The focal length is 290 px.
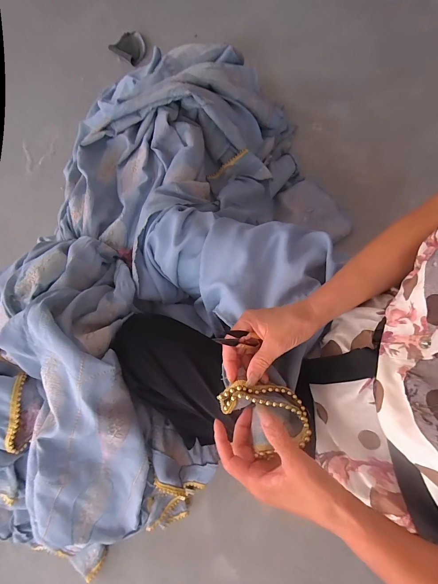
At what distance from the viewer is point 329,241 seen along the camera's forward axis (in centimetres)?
45.1

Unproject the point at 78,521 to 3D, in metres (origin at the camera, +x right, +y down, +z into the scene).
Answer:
(-0.223, 0.364, 0.461)

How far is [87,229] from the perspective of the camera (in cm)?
55.0

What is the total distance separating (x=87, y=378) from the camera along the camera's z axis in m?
0.387

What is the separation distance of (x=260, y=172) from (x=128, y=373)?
558 millimetres

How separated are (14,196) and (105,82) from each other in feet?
2.042

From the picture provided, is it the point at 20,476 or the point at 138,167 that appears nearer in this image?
the point at 20,476

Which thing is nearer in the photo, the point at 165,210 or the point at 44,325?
the point at 44,325

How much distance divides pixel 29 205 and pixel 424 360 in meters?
1.097

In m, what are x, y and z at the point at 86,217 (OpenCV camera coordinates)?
(-0.249, -0.140, 0.547)

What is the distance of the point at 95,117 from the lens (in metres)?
0.884

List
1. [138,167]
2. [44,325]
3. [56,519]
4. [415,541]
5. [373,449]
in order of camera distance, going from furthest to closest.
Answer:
[138,167]
[56,519]
[44,325]
[373,449]
[415,541]

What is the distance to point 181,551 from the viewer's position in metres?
0.622

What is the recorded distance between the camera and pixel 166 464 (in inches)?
19.26

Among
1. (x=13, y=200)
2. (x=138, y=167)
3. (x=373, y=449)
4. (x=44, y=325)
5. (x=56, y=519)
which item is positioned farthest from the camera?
(x=13, y=200)

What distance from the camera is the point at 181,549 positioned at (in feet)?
2.045

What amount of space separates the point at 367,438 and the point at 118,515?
17.21 inches

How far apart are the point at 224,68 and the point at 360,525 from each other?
1005 mm

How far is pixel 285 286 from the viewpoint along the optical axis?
0.402 metres

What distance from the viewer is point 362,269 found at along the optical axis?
34.0 cm

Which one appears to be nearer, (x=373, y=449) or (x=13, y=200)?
(x=373, y=449)

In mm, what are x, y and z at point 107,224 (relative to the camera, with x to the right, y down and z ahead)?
(-219, -133, 574)

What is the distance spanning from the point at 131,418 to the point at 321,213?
2.457 feet
